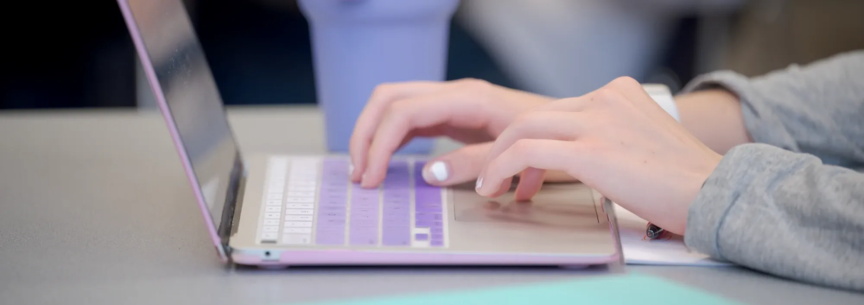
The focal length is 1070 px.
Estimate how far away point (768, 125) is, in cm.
71.5
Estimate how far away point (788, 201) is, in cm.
56.7
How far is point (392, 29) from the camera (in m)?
0.750
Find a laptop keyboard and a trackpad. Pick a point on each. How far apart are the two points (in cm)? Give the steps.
Laptop keyboard: at (350, 205), depth ~ 62.0 cm
Trackpad: at (530, 211), depth ~ 62.4 cm
Offset across the image ~ 10.5 cm
Depth offset = 62.4 - 62.0 = 0.4 cm
Distance = sqrt(offset across the image**2 + depth offset**2) = sqrt(10.5**2 + 0.4**2) = 10.5 cm
